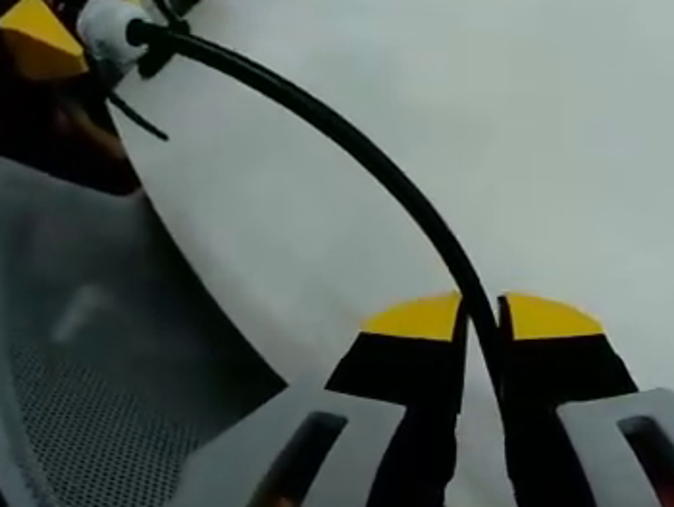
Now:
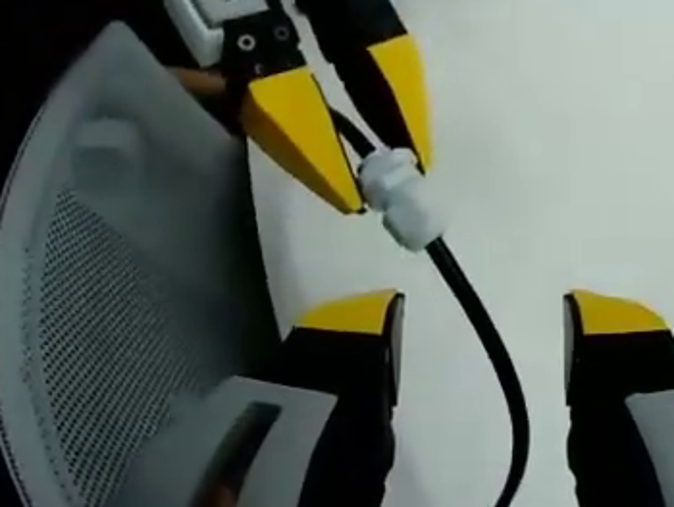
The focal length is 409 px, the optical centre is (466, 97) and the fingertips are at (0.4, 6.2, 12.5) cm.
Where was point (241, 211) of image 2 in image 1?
[170, 252]
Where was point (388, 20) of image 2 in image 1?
out of view
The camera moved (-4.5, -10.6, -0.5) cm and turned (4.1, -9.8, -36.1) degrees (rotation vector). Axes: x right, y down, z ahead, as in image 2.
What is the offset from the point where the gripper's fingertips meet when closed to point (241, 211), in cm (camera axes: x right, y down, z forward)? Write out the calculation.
In image 1: (170, 252)
Lens distortion: too large to triangulate
Depth by eye ≈ 30.1 cm
Right of the camera ≈ -19.2 cm
Down from the camera ≈ 9.7 cm
From the fingertips = (right, down, depth) − fingertips = (-19.2, 9.7, 30.1) − (0.4, 6.2, 12.5) = (-19.6, 3.5, 17.6) cm
Is that point where the fingertips would close? no
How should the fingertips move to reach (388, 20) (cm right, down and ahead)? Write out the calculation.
In image 1: out of view, so can't triangulate
Depth by eye ≈ 14.1 cm
Right of the camera = (x − centre x) × depth ÷ focal length = (388 − 466) × 14.1 ÷ 409 = -2.7 cm
Down from the camera = (y − centre y) × depth ÷ focal length = (20 − 97) × 14.1 ÷ 409 = -2.7 cm
From the fingertips = (right, down, depth) − fingertips = (-2.7, -2.7, 14.1) − (0.4, 6.2, 12.5) = (-3.1, -8.9, 1.6) cm
Is that point where the fingertips would close? no
